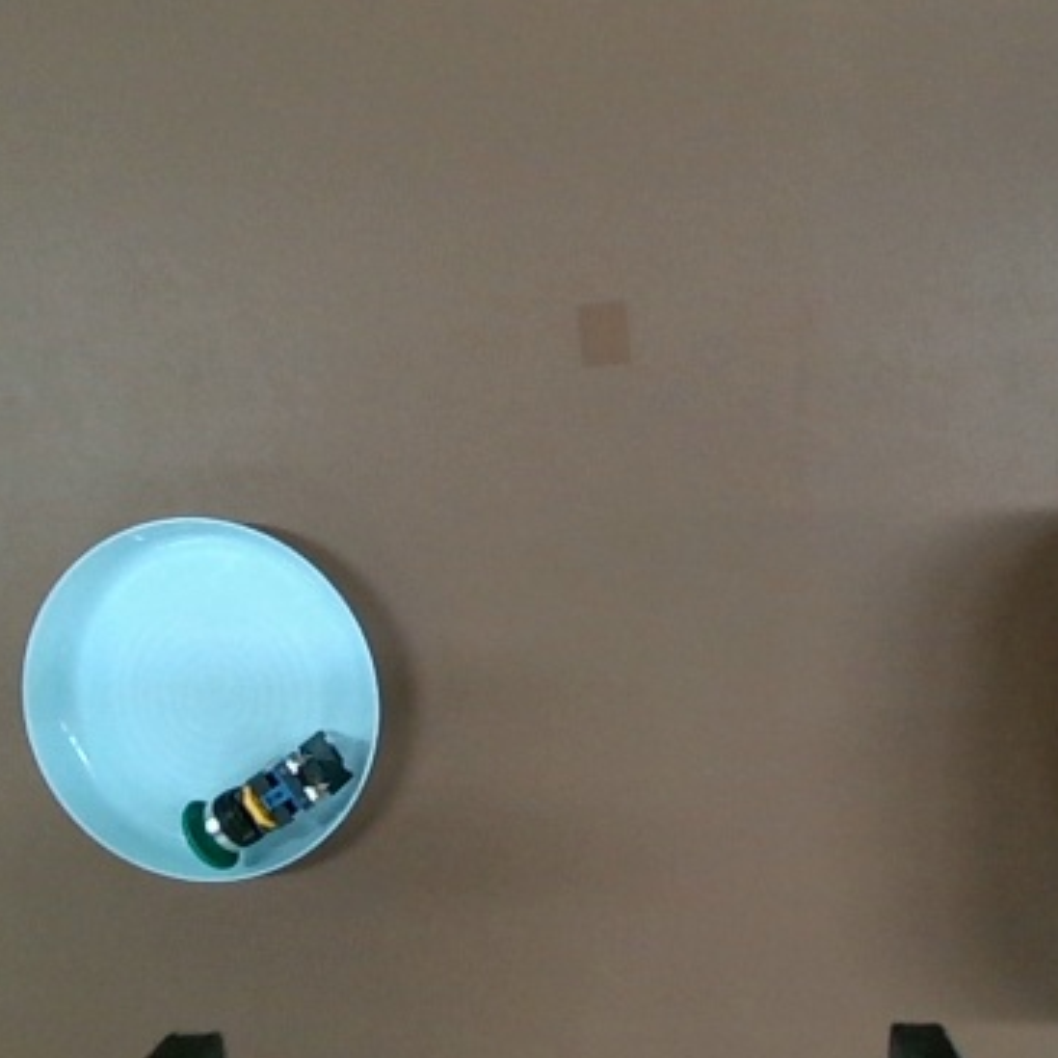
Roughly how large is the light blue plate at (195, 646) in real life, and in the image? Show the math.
Actual span ≈ 18.3 cm
Edges: (200, 518), (200, 880)
Apparent span = 880 − 518 = 362 px
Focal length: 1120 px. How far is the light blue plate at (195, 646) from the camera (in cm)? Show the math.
Distance from the camera = focal length × actual span / apparent span = 1120 × 18.3 / 362 = 56.6 cm
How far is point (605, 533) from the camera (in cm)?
54.7
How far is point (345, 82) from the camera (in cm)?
53.3
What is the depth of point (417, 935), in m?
0.579
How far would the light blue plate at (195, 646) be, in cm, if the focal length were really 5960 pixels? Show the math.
Distance from the camera = focal length × actual span / apparent span = 5960 × 18.3 / 362 = 301.3 cm
